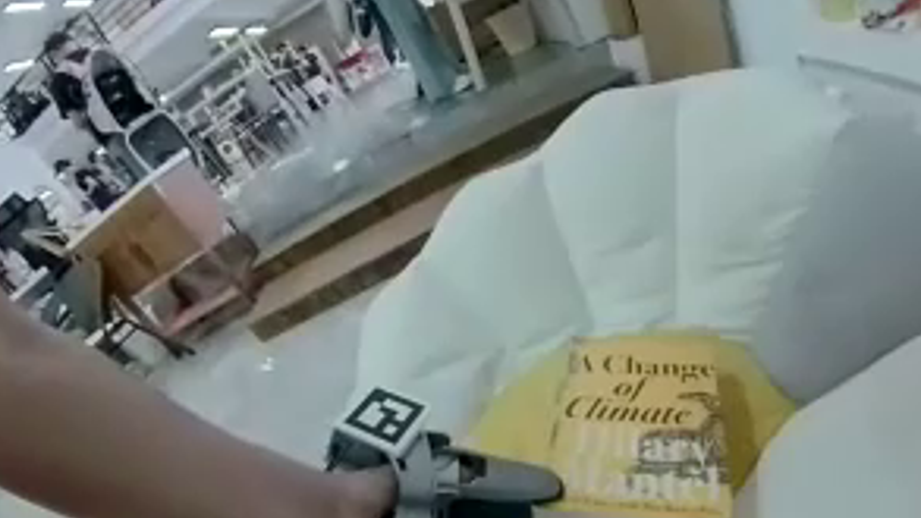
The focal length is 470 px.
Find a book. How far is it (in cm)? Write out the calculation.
Position in the image: (639, 434)
Edge pixels: (558, 422), (723, 446)
Apparent span = sqrt((723 - 558)^2 + (446 - 422)^2) = 167 px
True span ≈ 17.7 cm
Distance = focal length * true span / apparent span = 470 * 17.7 / 167 = 49.8 cm
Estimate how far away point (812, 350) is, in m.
0.456
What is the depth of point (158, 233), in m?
1.798
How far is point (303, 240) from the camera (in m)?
1.935
